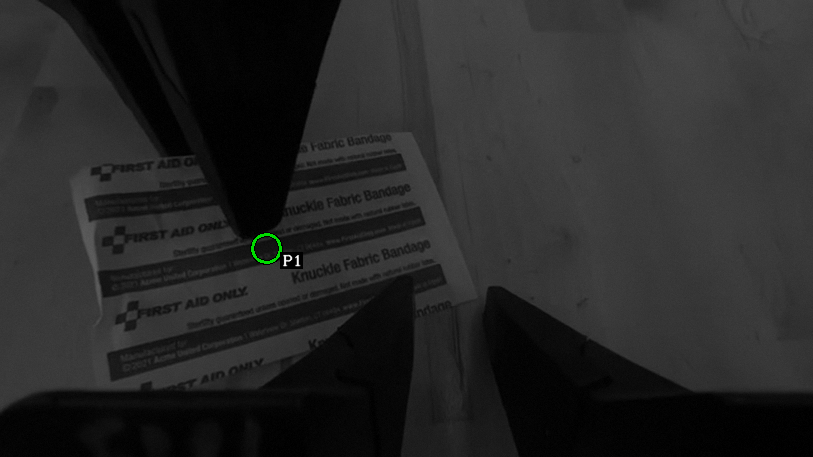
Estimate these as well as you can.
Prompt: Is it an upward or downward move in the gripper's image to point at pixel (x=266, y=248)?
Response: Up.

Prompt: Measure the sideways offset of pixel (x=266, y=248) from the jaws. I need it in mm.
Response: 48 mm left.

